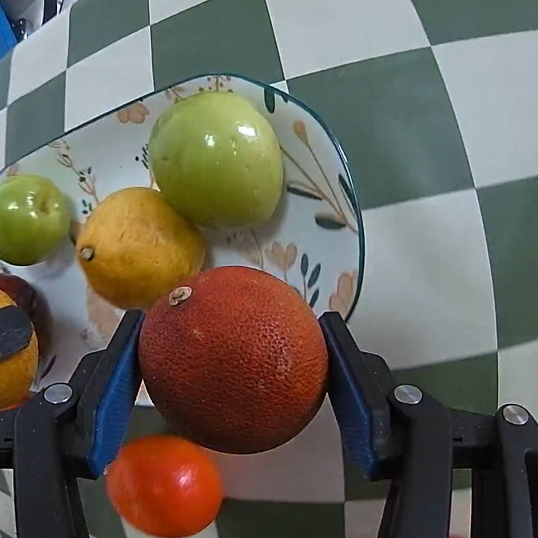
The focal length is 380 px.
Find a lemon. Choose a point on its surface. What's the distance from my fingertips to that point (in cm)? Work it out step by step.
Where the fingertips would meet: pixel (234, 326), depth: about 12.9 cm
Lemon: pixel (135, 245), depth: about 15.2 cm
Forward = object depth - fingertip depth = 15.2 - 12.9 = 2.3 cm
Right of the fingertips: about -4.0 cm
Down from the fingertips: about -2.6 cm
Straight-line distance = sqrt(forward^2 + right^2 + down^2) = sqrt(2.3^2 + (-4.0)^2 + (-2.6)^2) = 5.3 cm
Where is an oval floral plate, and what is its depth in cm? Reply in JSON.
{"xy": [312, 245], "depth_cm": 16.5}
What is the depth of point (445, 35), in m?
0.16
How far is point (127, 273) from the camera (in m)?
0.15
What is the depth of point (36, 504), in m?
0.04
